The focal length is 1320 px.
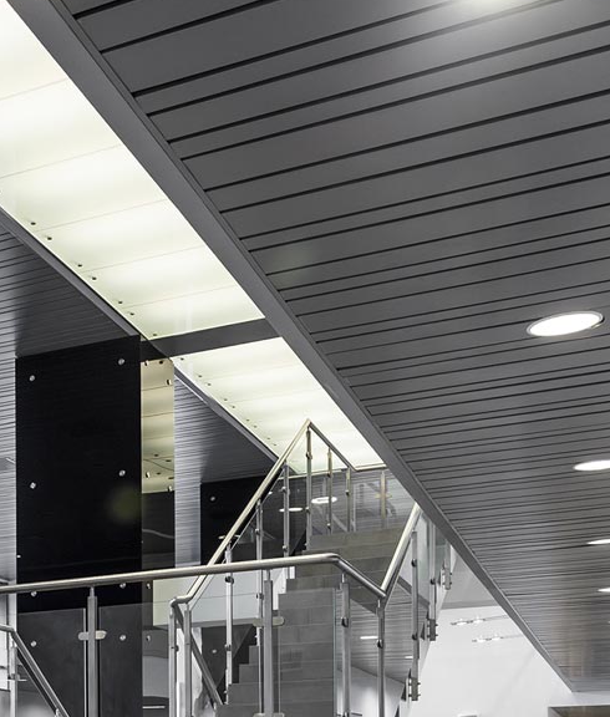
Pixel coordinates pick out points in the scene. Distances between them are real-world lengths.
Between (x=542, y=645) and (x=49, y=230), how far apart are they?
10460mm

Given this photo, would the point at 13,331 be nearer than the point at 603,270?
No

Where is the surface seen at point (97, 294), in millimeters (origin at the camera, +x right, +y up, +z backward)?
(-1554, 479, -9904)

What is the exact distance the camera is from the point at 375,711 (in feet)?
23.3

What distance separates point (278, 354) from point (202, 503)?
10.2ft

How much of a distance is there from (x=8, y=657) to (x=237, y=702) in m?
1.65

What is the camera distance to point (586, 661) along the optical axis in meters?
19.3

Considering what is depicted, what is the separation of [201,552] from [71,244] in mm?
6024

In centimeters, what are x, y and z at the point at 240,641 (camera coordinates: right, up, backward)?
(-35, -156, -720)

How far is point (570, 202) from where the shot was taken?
4.02 metres

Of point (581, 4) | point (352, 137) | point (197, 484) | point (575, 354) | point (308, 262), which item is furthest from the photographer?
point (197, 484)

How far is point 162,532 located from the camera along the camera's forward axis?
11121 mm

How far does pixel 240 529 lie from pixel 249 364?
5.28 feet

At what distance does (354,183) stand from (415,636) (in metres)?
6.16

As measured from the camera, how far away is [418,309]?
4881 mm

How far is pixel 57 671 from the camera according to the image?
7.61 m

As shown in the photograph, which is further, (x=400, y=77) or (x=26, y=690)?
(x=26, y=690)

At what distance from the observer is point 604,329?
16.7 ft

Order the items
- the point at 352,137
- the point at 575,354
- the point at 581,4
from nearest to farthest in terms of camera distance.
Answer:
the point at 581,4, the point at 352,137, the point at 575,354

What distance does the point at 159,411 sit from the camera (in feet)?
36.4

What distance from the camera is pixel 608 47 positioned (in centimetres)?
322

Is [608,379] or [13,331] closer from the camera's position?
[608,379]

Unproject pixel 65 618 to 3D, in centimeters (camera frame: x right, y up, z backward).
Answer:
(-142, -154, -770)
